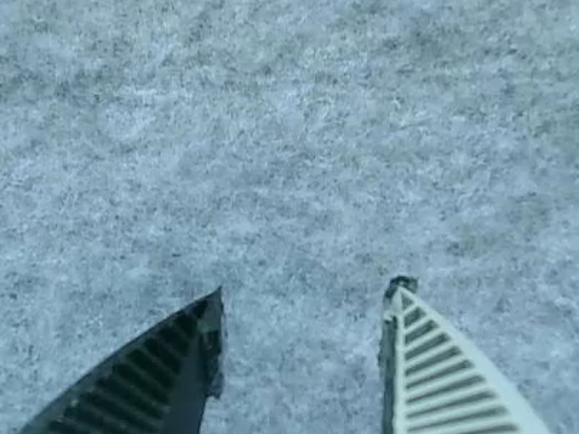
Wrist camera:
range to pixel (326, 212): 151 millimeters
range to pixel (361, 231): 150 millimeters
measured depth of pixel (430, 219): 149 millimeters
